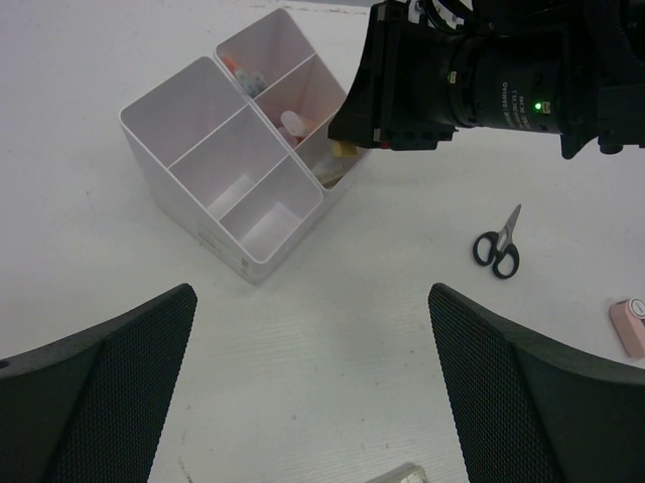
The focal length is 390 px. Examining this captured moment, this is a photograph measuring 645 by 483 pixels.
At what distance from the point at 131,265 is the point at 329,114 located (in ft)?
0.827

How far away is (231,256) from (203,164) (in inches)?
3.30

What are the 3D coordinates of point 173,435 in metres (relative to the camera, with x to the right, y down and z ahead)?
(-0.131, 0.162, 0.330)

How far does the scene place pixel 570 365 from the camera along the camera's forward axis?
0.075 meters

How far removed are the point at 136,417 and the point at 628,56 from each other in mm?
224

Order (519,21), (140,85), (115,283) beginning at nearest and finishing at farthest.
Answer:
1. (519,21)
2. (115,283)
3. (140,85)

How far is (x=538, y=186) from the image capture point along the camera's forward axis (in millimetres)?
533

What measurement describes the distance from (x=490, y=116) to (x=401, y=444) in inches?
11.77

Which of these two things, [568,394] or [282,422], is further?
[282,422]

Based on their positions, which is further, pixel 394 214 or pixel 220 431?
pixel 394 214

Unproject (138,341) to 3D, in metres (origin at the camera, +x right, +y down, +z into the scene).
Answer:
(-0.052, 0.027, 0.107)

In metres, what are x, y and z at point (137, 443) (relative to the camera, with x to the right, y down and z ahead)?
(-0.051, 0.053, 0.104)

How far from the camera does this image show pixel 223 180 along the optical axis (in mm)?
397

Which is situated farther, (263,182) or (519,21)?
(263,182)

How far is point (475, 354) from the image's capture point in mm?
110

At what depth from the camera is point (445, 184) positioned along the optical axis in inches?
19.59

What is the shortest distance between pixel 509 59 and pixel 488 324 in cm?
16.4

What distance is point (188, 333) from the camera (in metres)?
0.141

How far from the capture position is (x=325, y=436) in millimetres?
355

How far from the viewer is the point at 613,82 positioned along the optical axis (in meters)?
0.170

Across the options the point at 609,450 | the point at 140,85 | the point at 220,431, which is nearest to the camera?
the point at 609,450

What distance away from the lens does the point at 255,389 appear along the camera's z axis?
35.8cm
